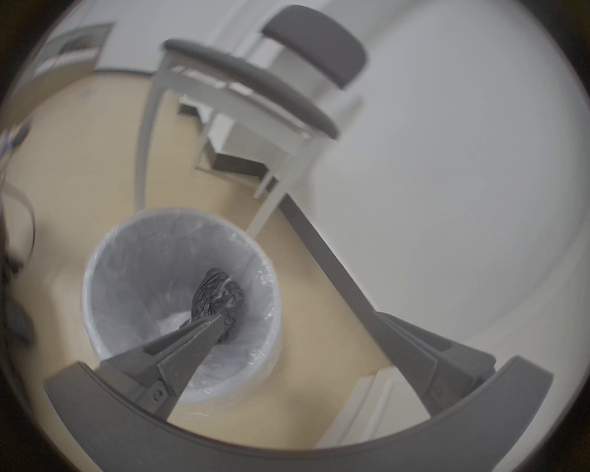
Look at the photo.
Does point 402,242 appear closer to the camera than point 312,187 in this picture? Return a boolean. True
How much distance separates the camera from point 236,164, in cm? 73.0
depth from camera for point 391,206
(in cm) 47.1
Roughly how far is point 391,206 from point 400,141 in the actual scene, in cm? 22.7
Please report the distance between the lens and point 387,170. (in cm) 46.5
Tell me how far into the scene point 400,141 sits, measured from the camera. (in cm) 42.0
